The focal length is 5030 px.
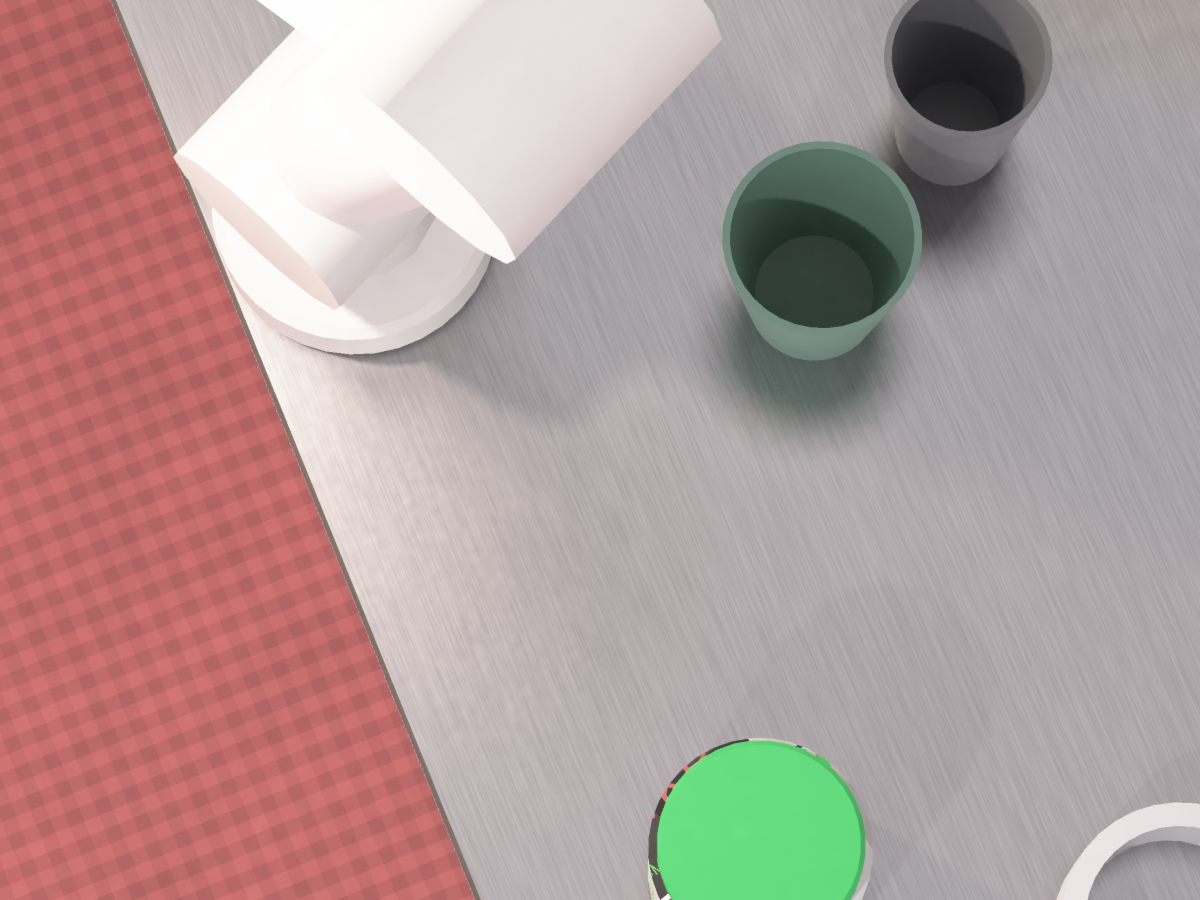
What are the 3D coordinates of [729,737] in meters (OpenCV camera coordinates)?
(0.052, 0.116, 2.024)

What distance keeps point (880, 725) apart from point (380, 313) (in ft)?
0.856

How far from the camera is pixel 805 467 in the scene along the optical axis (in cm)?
204.6

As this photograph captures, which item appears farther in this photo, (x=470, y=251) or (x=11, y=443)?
(x=11, y=443)

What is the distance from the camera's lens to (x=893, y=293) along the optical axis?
197.5 centimetres

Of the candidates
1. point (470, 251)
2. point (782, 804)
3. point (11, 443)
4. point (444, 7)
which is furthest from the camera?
point (11, 443)

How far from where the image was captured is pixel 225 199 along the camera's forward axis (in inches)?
76.07

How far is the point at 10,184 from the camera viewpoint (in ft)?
9.219

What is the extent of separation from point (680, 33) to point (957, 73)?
53.4 cm

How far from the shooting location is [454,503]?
6.706ft

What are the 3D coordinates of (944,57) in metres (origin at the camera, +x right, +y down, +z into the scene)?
(0.140, -0.160, 2.044)

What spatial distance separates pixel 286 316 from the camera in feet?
6.646

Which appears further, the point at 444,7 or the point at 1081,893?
the point at 1081,893

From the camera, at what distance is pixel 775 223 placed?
2.032 metres

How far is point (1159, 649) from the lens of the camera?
203.0 cm

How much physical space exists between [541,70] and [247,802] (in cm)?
126.8

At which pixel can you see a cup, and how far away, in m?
[963,82], 2.071 m

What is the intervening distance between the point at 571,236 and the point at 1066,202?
0.204 metres
